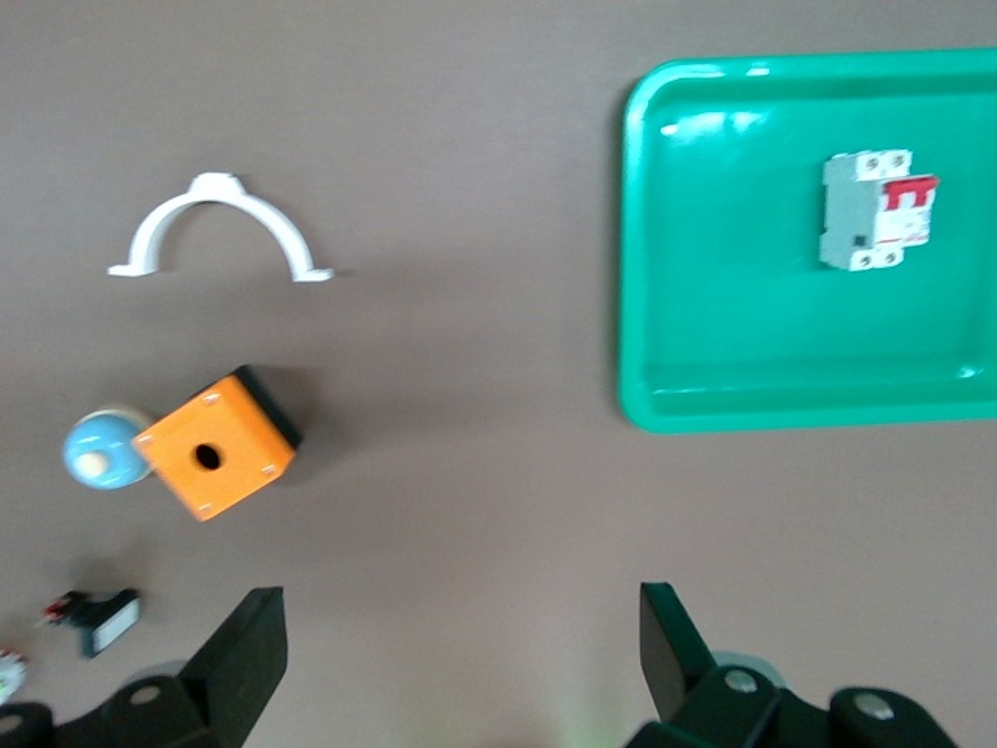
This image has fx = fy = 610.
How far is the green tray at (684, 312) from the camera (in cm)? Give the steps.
True size ≈ 26.3 cm
Opposite edges: (806, 56), (806, 427)
Size in pixels = 427 - 56 = 371 px
Distance from the camera = focal length · true size / size in pixels = 610 · 26.3 / 371 = 43.2 cm
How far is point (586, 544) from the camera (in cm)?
52.8
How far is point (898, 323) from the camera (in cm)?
47.5
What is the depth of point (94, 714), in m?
0.102
